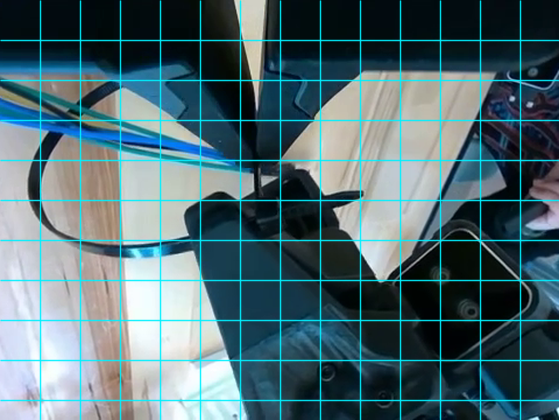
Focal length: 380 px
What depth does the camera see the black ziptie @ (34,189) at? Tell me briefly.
Close to 0.164m.
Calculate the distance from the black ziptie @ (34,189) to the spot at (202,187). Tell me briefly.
roughly 0.086m
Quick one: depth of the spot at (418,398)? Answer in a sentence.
The camera is 0.098m from the spot at (418,398).
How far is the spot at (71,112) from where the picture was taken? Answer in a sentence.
The camera is 0.157m from the spot at (71,112).
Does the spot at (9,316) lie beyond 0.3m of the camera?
No
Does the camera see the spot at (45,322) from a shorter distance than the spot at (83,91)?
No
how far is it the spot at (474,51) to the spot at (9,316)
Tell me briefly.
roughly 0.225m
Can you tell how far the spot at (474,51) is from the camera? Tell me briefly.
Roughly 0.034m from the viewpoint.
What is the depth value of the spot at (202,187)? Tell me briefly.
Roughly 0.225m.
